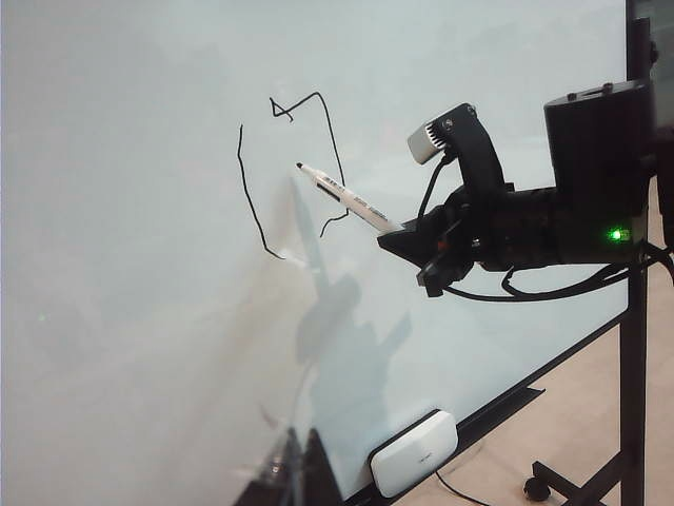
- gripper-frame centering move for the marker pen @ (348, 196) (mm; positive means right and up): [8, -88]
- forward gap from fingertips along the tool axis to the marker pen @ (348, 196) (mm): 347
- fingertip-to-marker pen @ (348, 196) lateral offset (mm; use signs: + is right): 8
